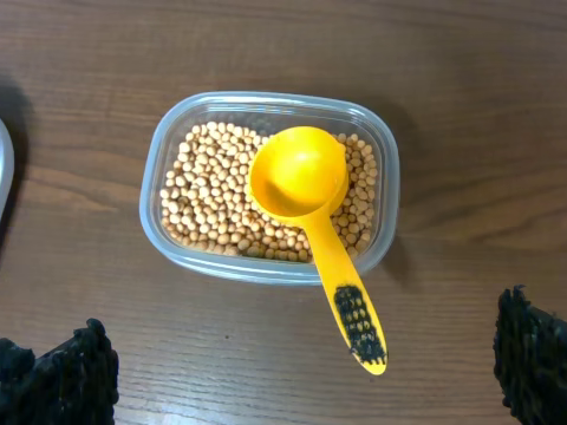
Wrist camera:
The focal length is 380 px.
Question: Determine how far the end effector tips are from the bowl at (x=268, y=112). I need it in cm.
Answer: 19.4 cm

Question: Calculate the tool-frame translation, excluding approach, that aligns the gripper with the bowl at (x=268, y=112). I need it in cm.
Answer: left by 1.6 cm, up by 2.4 cm

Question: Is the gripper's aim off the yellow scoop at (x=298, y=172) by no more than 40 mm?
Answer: yep

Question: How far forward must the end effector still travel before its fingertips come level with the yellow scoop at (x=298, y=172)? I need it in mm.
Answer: 179 mm

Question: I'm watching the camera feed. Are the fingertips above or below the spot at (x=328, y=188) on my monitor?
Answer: below

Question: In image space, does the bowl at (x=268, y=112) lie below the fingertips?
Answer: nope

